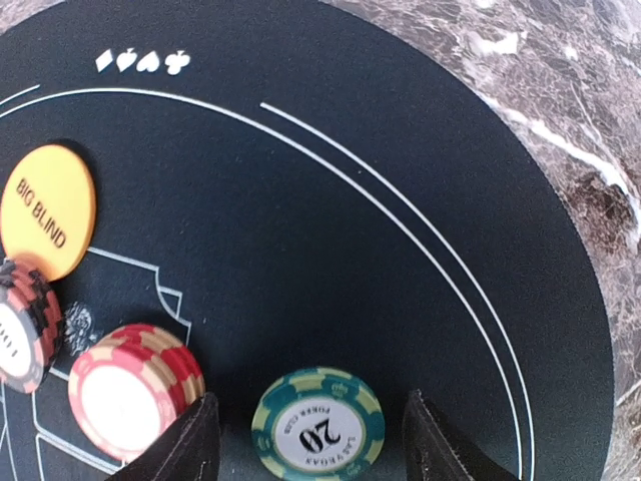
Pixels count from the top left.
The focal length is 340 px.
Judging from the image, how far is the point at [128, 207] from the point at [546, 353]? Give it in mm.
About 150 millimetres
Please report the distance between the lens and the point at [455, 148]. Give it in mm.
About 99 millimetres
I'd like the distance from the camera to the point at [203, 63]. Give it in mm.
About 100 millimetres
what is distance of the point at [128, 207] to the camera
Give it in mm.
About 99 millimetres
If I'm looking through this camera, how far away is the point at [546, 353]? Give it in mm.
About 97 millimetres
